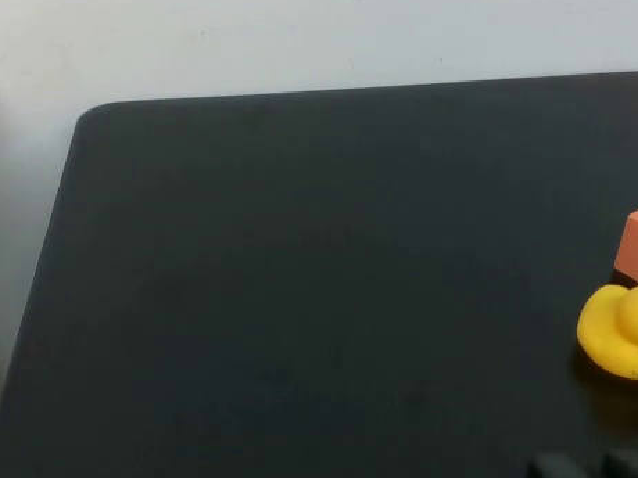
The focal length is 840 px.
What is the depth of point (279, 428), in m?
0.403
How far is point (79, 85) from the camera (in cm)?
66.5
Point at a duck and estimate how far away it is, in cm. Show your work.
Pixel: (633, 334)
Endpoints: (628, 378), (631, 288)
Size in pixels = √((631 − 628)² + (378 − 288)²) = 90 px
Real size ≈ 4.6 cm
Depth = focal length × real size ÷ size in pixels = 840 × 4.6 ÷ 90 = 42.9 cm
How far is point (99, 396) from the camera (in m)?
0.419
